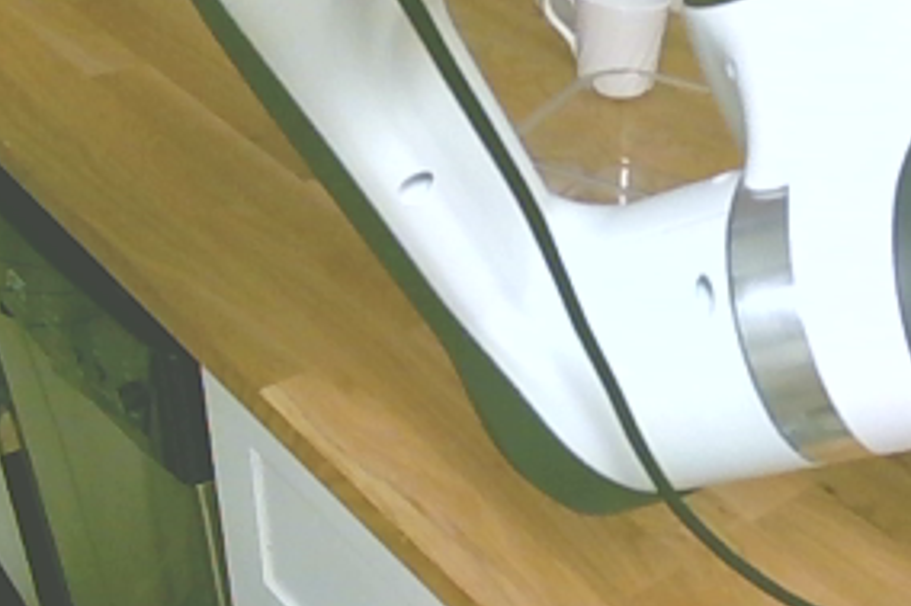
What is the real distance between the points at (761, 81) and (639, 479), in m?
0.127
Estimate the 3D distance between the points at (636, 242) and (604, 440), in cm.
6.1
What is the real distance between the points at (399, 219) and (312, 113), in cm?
3.9
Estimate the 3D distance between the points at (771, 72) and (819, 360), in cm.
8.8
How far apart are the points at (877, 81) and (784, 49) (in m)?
0.028
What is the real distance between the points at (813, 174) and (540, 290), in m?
0.091
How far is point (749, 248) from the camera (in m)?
0.351
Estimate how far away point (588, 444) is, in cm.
39.0
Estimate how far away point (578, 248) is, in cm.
39.1
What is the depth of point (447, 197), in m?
0.349
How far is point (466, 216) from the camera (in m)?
0.356
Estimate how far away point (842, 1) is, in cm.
36.3
